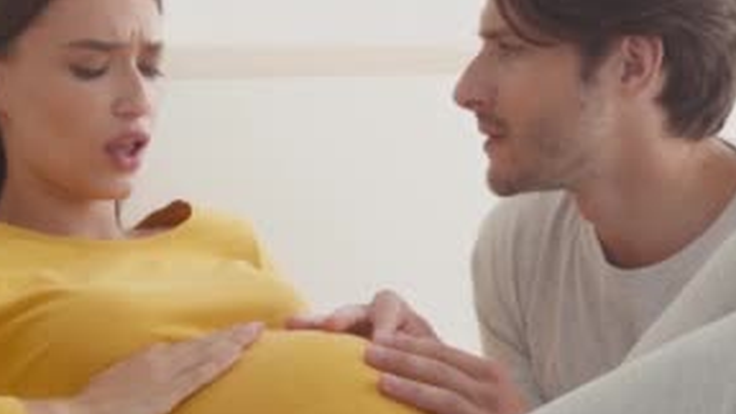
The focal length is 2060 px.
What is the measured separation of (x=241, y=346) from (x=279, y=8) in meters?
1.30

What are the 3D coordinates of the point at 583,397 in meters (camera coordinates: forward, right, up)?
(1.43, 0.15, -0.13)

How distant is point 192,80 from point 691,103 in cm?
56

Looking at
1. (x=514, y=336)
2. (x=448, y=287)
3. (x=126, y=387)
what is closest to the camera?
(x=126, y=387)

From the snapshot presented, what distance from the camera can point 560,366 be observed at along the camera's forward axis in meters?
2.02

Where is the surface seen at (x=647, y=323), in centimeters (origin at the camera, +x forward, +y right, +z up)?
(196, 27, -11)

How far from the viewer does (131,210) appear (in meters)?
2.15

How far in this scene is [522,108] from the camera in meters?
1.98

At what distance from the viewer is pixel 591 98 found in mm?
1977

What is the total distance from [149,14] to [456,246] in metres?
0.61

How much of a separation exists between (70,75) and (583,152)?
0.50m

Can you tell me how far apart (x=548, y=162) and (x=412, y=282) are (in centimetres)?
51

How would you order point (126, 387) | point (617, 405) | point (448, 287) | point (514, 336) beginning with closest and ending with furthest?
point (617, 405) → point (126, 387) → point (514, 336) → point (448, 287)

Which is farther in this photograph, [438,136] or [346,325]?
[438,136]

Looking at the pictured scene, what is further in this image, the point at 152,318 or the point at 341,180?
the point at 341,180

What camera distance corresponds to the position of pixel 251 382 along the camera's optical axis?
180cm

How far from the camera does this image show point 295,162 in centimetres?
232

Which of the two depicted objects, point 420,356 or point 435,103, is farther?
point 435,103

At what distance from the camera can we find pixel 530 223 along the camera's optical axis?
211 centimetres

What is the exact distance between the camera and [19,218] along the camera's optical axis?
6.60ft

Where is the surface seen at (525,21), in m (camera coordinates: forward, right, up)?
(1.98, 0.15, 0.18)

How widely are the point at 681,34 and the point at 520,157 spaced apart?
0.19 m

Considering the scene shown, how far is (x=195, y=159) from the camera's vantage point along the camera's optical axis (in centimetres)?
222
